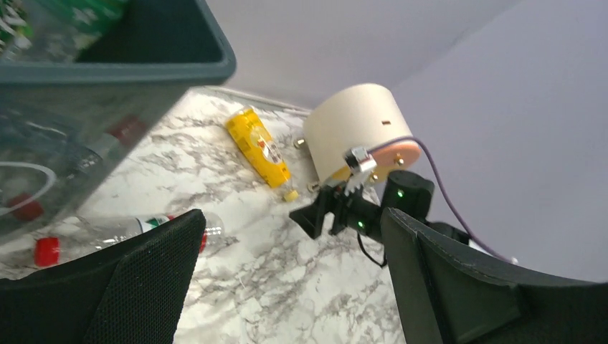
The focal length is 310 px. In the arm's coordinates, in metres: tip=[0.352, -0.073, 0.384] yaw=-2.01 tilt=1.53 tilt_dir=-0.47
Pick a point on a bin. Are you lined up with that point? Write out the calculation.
Bin: pixel (81, 107)
Where the gripper would land if it went straight down: (90, 330)
Error right in the image: about -0.097 m
Error up in the image: about 0.059 m
Image right, in the arm's axes = (cos(yaw), sin(yaw)) = (cos(-2.01), sin(-2.01)) = (-0.425, -0.905)
Image up, in the arm's axes = (-sin(yaw), cos(yaw)) = (0.905, -0.425)
Move = error right * image right + error up * image up = -0.097 * (-0.425, -0.905) + 0.059 * (0.905, -0.425) = (0.095, 0.063) m
New position = tip + move = (0.352, -0.073) + (0.095, 0.063) = (0.447, -0.010) m
Length of the move = sqrt(0.095^2 + 0.063^2) = 0.114 m
Lined up (within 0.02 m)? 0.114 >= 0.02, so no
